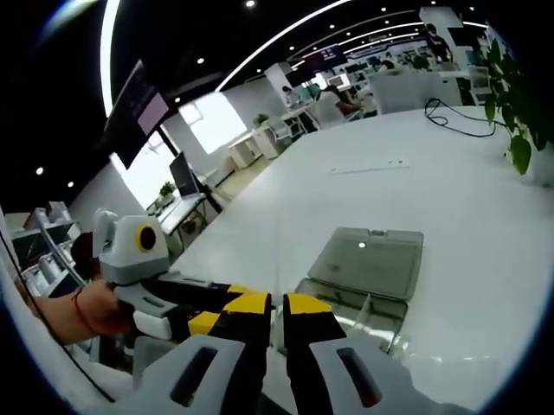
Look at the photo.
<question>Estimate depth: the point at (364, 92).</question>
<answer>It's 1.95 metres away.</answer>
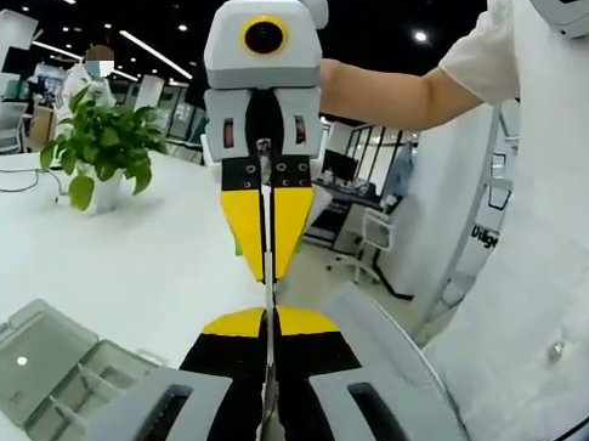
<question>Estimate depth: the point at (117, 41).</question>
<answer>It's 3.36 metres away.</answer>
